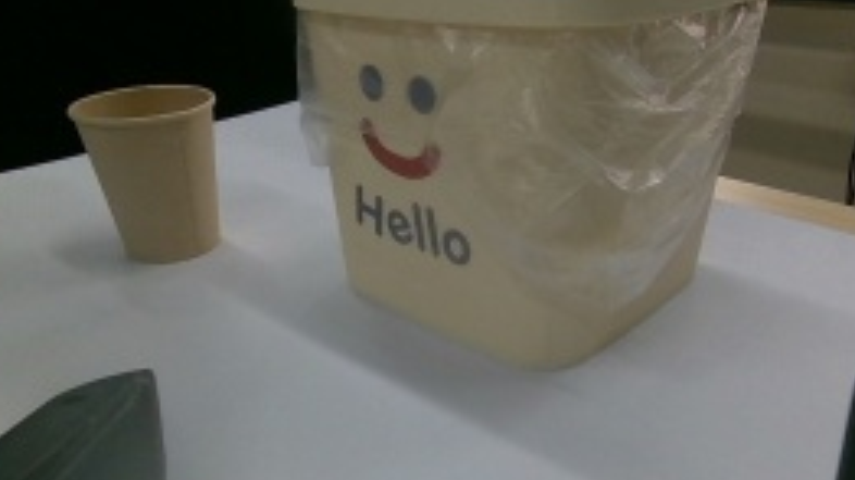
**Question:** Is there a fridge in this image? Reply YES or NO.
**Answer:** NO

**Question:** In this image, is the cup narrower than 4 cm? Reply YES or NO.
**Answer:** NO

